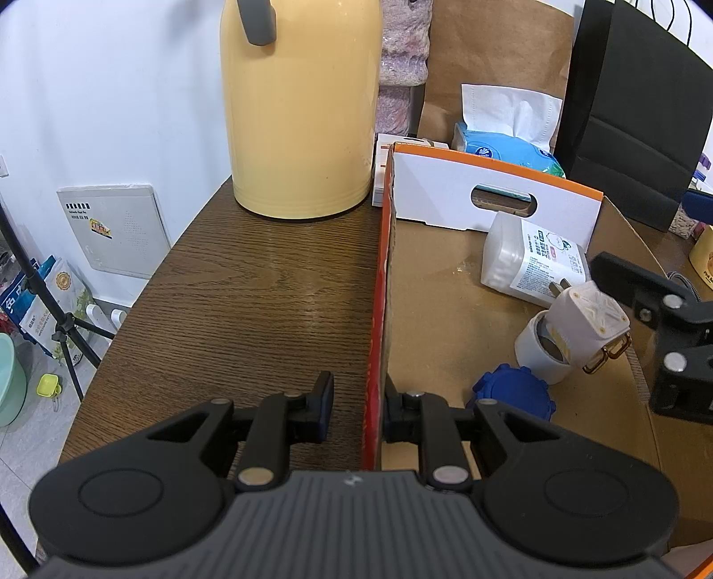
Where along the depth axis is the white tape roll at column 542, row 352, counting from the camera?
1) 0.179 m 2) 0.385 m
1) 0.179 m
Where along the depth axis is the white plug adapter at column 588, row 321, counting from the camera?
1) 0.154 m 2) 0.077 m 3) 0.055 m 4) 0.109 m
1) 0.154 m
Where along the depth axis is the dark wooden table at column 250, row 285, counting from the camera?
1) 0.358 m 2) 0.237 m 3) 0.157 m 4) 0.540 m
2) 0.237 m
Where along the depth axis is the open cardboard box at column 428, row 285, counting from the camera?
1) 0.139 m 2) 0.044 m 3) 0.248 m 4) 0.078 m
3) 0.248 m
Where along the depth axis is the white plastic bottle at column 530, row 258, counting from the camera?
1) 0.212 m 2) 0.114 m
1) 0.212 m
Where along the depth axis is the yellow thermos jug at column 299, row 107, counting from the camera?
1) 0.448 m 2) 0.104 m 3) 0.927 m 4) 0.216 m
4) 0.216 m
